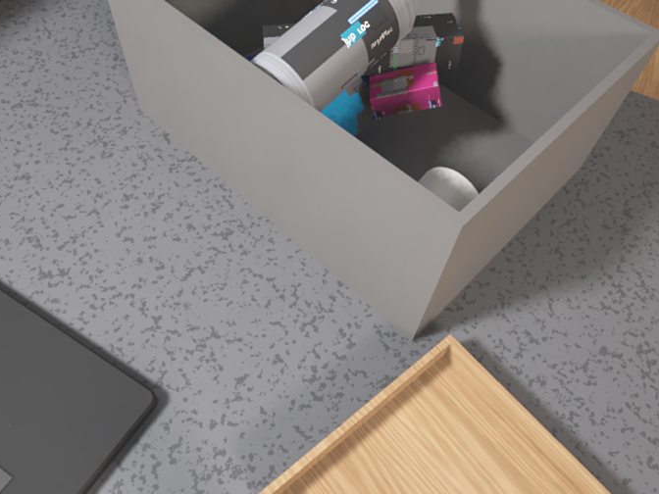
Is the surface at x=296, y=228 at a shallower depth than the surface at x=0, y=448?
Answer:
No
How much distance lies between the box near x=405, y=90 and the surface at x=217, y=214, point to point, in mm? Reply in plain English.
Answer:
Straight line: 219 mm.
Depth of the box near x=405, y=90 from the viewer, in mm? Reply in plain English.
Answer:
It's 521 mm away.
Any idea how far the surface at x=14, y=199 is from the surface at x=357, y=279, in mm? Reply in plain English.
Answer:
It comes to 349 mm.
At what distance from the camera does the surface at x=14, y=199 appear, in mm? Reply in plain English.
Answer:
Its depth is about 540 mm.
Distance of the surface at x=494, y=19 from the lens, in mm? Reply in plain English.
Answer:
Depth: 569 mm.
